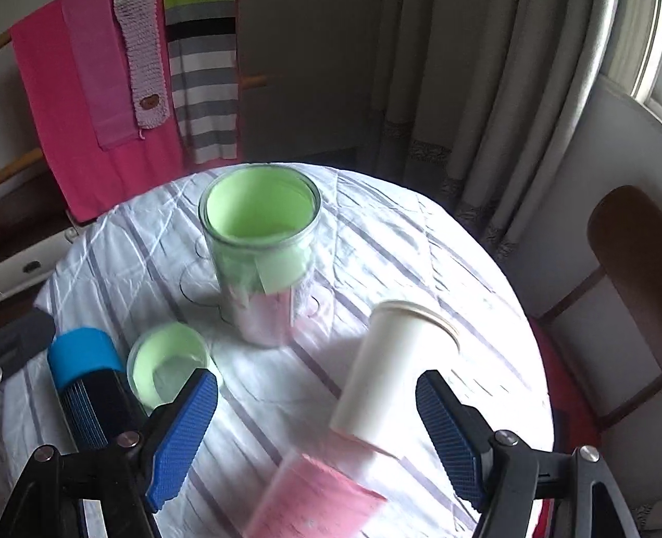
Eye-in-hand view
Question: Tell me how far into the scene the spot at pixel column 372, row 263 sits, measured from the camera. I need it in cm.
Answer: About 29.6 centimeters.

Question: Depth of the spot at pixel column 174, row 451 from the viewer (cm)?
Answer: About 6.8 centimeters.

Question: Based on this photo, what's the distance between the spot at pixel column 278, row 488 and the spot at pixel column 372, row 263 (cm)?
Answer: About 21.0 centimeters.

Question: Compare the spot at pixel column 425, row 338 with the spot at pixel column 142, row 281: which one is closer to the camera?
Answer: The spot at pixel column 425, row 338.

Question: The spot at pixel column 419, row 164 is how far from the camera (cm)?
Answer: About 102.8 centimeters.

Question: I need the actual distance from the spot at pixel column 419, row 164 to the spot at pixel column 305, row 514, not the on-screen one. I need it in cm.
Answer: About 107.0 centimeters.

